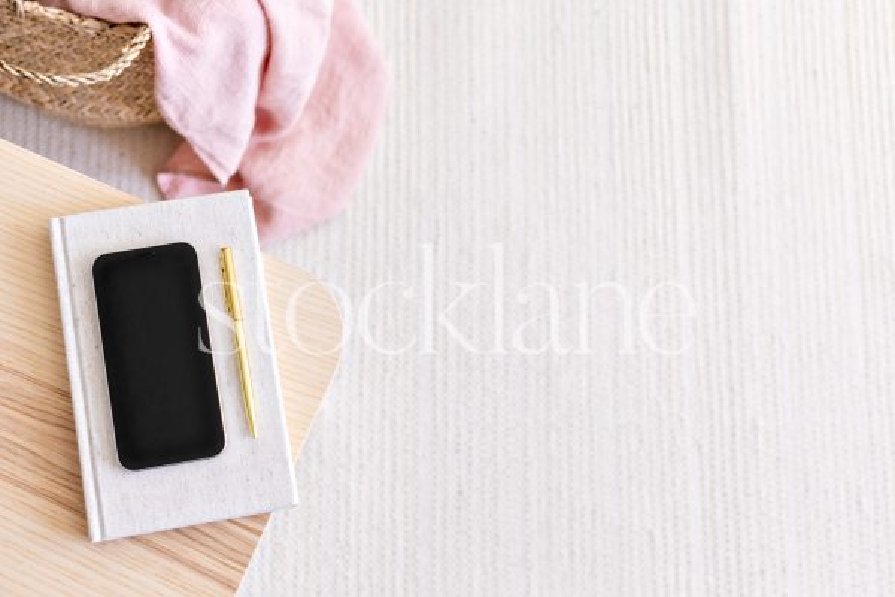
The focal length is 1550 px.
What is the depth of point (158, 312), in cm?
103.8
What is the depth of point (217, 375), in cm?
103.7
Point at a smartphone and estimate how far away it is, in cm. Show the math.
Pixel: (158, 355)
Endpoints: (143, 248), (173, 463)
Apparent span = sqrt((173 - 143)**2 + (463 - 248)**2) = 217 px
True span ~ 14.4 cm
Distance = focal length * true span / apparent span = 1550 * 14.4 / 217 = 102.9 cm
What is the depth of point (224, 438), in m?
1.032
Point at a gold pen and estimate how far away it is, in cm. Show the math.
Pixel: (239, 335)
Endpoints: (224, 247), (254, 436)
Apparent span = sqrt((254 - 224)**2 + (436 - 247)**2) = 191 px
True span ~ 12.8 cm
Distance = focal length * true span / apparent span = 1550 * 12.8 / 191 = 103.9 cm
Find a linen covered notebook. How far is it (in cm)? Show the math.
Pixel: (169, 367)
Endpoints: (145, 206), (190, 523)
Apparent span = sqrt((190 - 145)**2 + (523 - 206)**2) = 320 px
True span ~ 21.3 cm
Distance = focal length * true span / apparent span = 1550 * 21.3 / 320 = 103.2 cm
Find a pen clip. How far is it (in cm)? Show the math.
Pixel: (230, 284)
Endpoints: (224, 247), (234, 318)
Apparent span = sqrt((234 - 224)**2 + (318 - 247)**2) = 72 px
True span ~ 4.8 cm
Distance = focal length * true span / apparent span = 1550 * 4.8 / 72 = 103.3 cm
